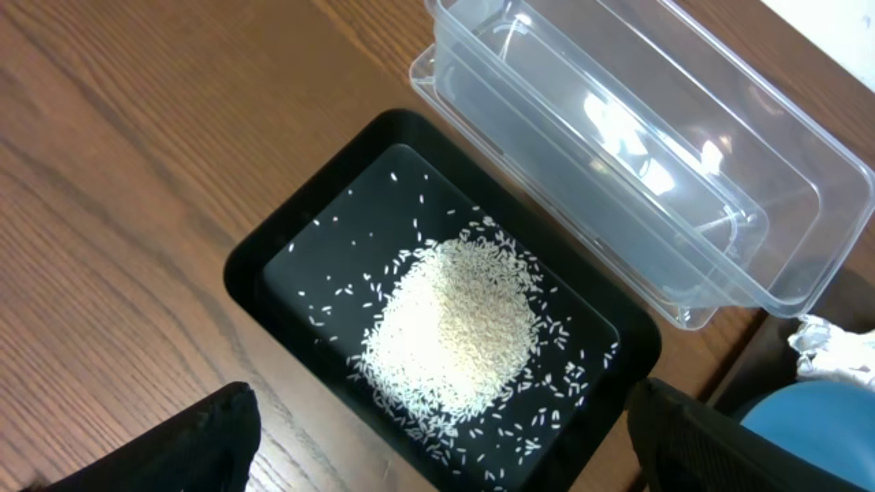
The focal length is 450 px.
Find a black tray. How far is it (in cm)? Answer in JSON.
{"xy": [271, 274], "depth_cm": 33.3}
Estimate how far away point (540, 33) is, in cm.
40.8
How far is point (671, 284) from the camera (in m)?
0.340
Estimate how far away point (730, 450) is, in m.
0.064
